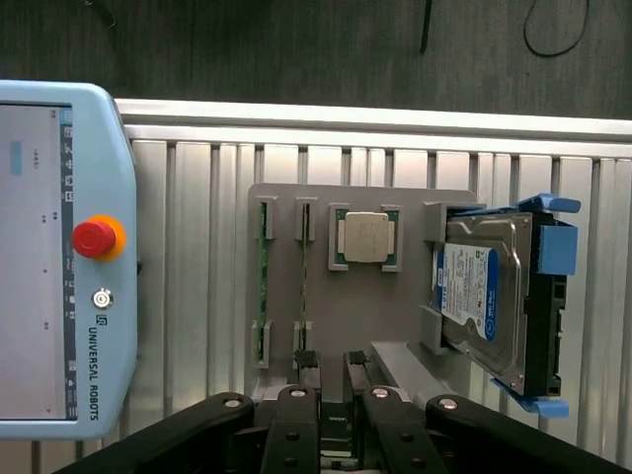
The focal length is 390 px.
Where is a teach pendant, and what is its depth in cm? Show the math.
Location: (58, 257)
Edges: (69, 83), (69, 439)
Size in pixels = 439 - 83 = 356 px
True size ~ 29.2 cm
Depth = focal length * true size / size in pixels = 390 * 29.2 / 356 = 32.0 cm
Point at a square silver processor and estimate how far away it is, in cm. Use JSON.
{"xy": [365, 237], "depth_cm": 33.9}
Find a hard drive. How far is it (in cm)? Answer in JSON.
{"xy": [483, 296], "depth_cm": 25.4}
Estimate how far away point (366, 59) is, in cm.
121.4
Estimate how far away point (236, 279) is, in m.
0.36
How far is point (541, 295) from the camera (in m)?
0.21
